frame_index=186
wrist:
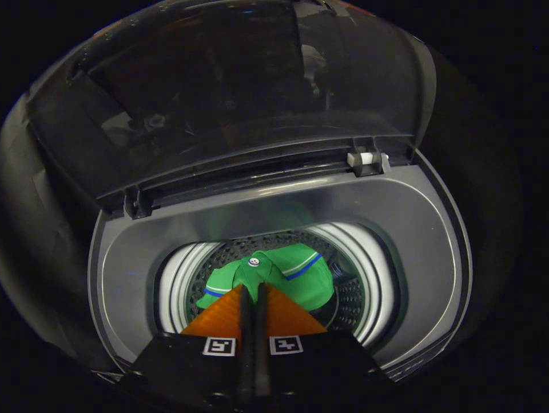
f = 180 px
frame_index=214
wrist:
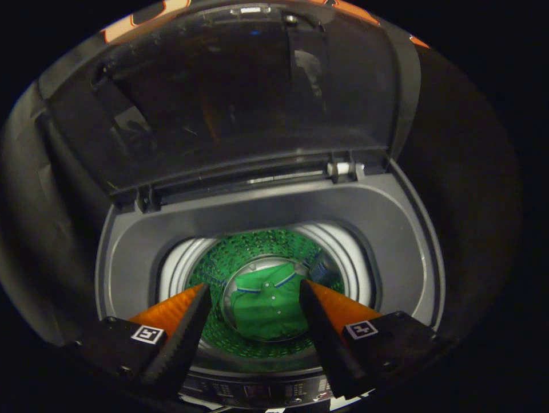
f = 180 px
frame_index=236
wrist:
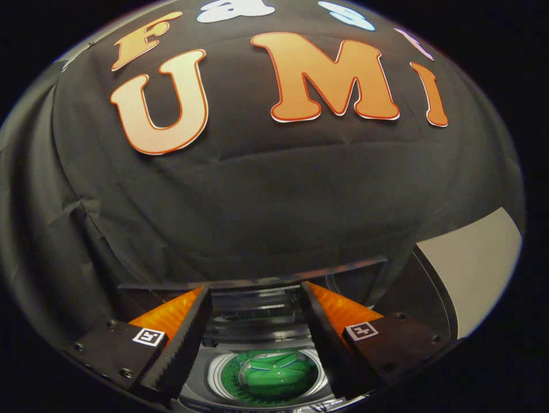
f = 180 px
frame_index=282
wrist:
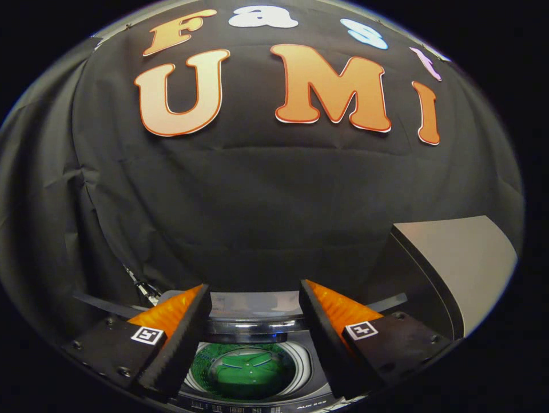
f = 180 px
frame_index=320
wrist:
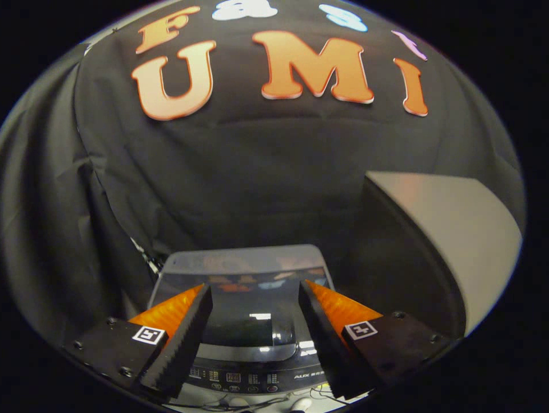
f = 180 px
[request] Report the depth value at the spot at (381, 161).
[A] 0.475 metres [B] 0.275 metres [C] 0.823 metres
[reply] A
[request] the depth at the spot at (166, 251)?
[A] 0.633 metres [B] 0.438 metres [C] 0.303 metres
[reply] A
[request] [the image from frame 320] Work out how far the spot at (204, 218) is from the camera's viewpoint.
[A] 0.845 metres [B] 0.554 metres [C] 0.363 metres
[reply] B
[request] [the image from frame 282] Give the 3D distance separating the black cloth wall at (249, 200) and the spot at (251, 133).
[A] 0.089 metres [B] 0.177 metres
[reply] B
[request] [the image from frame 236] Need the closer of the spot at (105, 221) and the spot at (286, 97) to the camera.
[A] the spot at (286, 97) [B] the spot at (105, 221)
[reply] A
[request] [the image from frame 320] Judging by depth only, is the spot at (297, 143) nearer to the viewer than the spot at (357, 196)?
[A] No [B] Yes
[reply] B
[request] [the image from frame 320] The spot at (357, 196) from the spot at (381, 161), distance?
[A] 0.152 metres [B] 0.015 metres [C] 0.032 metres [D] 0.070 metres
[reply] A
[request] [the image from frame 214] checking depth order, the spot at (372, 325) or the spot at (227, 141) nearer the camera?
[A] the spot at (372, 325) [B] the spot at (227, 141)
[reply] A
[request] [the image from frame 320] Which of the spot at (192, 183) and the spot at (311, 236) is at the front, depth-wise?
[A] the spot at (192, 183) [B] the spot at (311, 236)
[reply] A
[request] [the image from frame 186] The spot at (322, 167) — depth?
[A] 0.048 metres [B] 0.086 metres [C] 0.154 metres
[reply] C
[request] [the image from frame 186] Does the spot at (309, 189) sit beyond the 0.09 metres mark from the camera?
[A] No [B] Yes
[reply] B
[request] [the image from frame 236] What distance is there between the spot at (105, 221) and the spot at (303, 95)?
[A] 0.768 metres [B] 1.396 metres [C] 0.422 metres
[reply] A
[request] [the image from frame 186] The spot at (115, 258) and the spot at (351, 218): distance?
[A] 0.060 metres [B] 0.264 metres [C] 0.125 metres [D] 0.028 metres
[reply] B
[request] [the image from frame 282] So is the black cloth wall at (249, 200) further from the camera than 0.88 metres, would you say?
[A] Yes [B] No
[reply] B
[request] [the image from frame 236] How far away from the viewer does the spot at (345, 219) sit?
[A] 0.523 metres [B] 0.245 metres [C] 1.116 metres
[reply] A
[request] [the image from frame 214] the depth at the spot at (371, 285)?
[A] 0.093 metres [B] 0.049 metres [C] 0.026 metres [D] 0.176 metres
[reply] D
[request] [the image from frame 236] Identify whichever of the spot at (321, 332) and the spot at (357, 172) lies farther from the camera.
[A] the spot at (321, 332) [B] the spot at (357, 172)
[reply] B
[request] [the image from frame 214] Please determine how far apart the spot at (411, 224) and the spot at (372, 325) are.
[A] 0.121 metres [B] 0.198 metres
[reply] A
